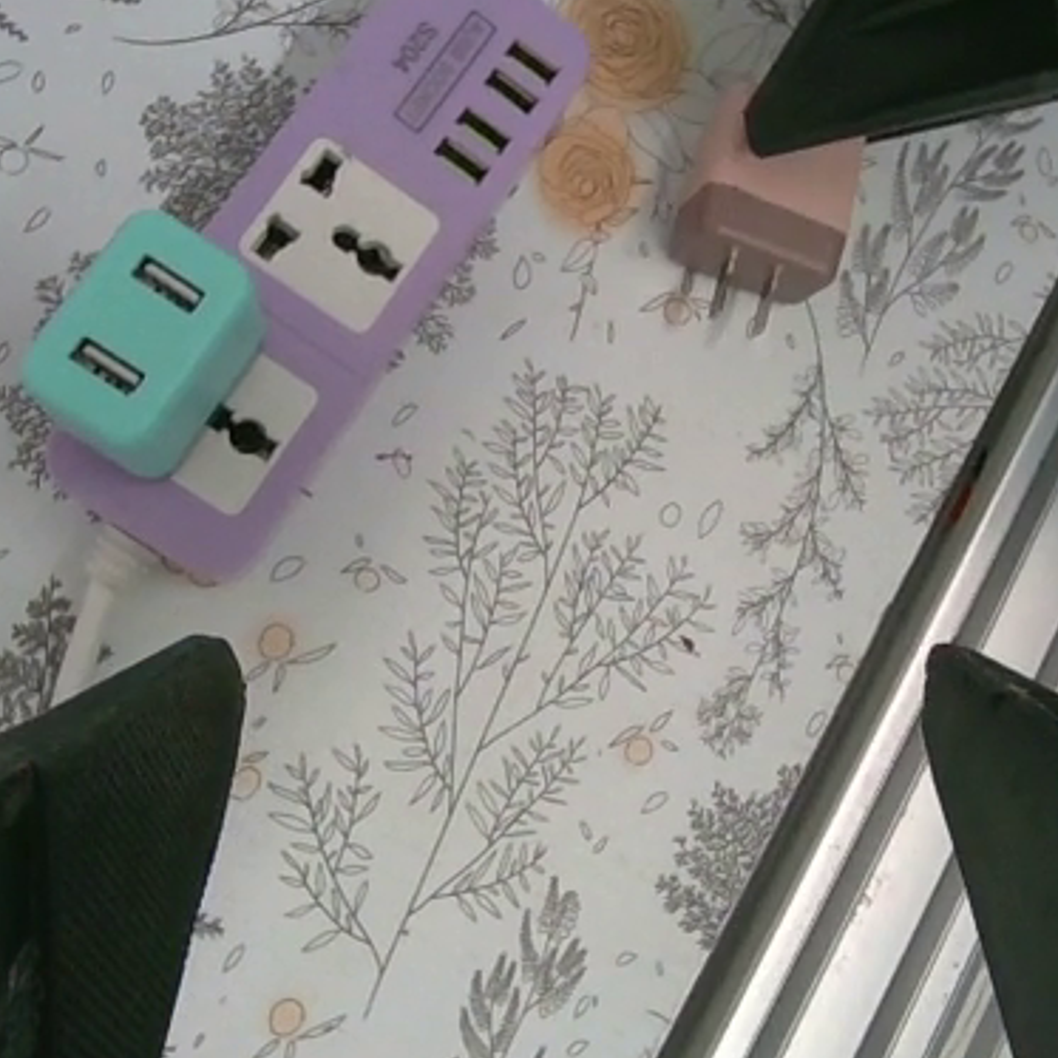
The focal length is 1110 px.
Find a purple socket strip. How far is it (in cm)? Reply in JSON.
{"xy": [415, 114], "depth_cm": 25.6}
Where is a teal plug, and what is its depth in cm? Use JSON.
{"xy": [140, 350], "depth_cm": 19.2}
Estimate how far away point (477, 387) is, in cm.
28.7
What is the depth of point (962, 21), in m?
0.23
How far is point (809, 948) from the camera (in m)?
0.30
